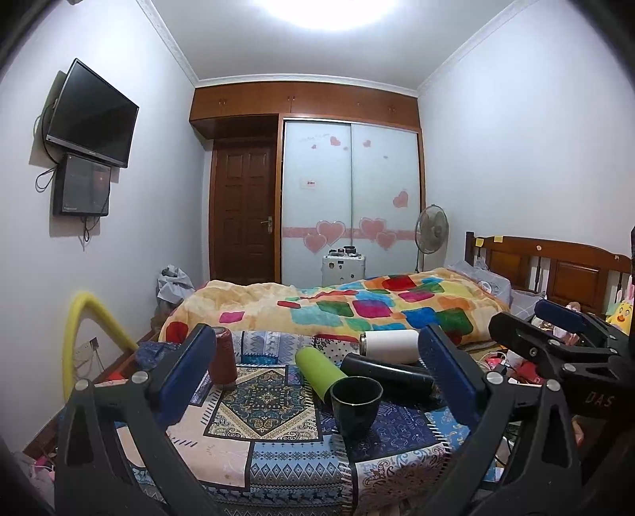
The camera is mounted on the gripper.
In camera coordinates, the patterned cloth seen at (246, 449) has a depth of 26.1 cm.
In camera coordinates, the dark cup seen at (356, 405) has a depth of 26.8 cm.
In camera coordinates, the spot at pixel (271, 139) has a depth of 281.0 cm.
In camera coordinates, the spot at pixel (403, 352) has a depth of 48.9 cm.
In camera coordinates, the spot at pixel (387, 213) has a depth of 242.9 cm.
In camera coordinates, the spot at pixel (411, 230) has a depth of 246.5 cm.
